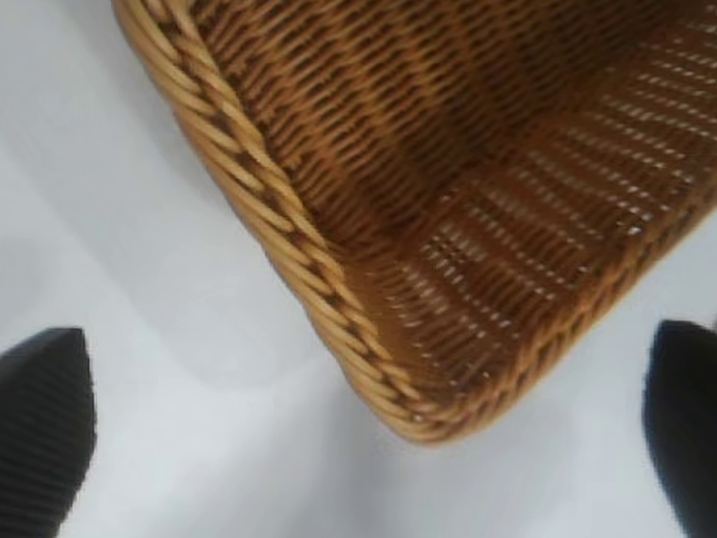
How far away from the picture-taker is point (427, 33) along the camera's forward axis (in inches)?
11.66

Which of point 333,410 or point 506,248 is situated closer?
point 506,248

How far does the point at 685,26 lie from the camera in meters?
0.342

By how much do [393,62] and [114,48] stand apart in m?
0.098

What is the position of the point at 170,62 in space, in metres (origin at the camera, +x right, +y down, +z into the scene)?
(-0.042, -0.046, 0.179)

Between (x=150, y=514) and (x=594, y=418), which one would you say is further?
(x=594, y=418)

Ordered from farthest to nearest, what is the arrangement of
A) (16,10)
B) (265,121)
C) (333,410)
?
(333,410) > (265,121) > (16,10)

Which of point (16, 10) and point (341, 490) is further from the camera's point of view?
point (341, 490)

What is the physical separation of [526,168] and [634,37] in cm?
8.4

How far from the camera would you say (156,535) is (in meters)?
0.323

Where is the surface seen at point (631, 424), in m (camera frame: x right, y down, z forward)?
(0.152, 0.086, 0.457)

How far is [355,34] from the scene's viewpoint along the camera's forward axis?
286mm

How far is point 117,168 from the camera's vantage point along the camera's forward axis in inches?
10.35

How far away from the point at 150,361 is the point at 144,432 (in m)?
0.028

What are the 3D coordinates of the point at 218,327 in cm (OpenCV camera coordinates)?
(-5.2, 2.1, 29.9)

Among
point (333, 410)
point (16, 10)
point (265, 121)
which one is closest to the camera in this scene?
point (16, 10)

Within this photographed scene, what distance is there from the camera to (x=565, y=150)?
317mm

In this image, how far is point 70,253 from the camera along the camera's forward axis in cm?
26.4

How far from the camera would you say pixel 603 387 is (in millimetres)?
434

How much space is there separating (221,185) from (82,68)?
0.285 feet

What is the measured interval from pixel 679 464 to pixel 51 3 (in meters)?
0.216

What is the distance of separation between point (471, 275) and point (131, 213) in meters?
0.120

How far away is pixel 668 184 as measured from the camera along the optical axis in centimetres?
28.2
